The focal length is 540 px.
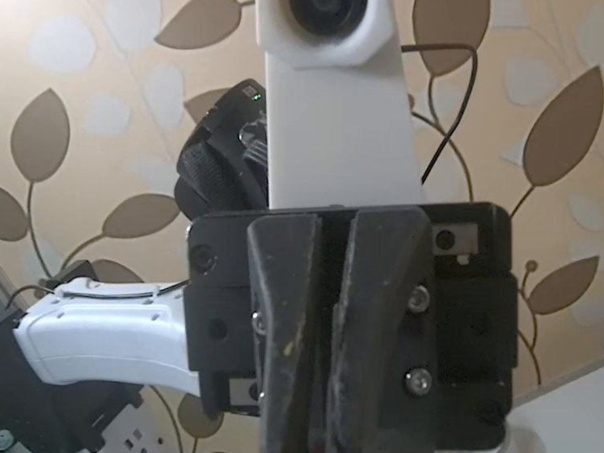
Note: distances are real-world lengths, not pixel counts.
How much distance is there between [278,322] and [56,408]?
38.1 cm

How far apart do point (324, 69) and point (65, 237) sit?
0.68 m

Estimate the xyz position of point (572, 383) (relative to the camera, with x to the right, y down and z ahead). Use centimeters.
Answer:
(36.1, 19.5, 70.4)

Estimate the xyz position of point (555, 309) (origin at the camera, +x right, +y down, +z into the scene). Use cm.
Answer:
(36.4, 11.1, 76.1)

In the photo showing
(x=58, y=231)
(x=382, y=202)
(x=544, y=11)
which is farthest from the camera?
(x=58, y=231)

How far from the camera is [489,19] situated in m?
0.67

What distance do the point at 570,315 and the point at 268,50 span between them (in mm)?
726

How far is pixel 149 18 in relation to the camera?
0.68 metres

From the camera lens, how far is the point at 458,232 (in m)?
0.18

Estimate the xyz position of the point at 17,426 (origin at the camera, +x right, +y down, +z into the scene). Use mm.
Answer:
(-226, 149, 437)

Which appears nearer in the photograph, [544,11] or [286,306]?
[286,306]

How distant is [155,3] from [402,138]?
0.59 metres

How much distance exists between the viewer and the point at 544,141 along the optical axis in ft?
2.31

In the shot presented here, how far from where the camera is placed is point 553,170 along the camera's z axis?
0.71m

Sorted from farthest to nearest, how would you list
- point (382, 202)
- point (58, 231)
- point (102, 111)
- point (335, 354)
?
1. point (58, 231)
2. point (102, 111)
3. point (382, 202)
4. point (335, 354)

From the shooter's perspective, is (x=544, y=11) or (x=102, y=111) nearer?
(x=544, y=11)

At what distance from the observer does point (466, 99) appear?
0.69 metres

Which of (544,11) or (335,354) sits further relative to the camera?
(544,11)

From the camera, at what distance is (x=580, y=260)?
741 millimetres

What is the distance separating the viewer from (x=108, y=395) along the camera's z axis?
463 millimetres

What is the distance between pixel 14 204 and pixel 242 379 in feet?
2.25

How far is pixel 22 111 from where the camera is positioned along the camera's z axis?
0.72 m

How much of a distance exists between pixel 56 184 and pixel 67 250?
0.09 metres
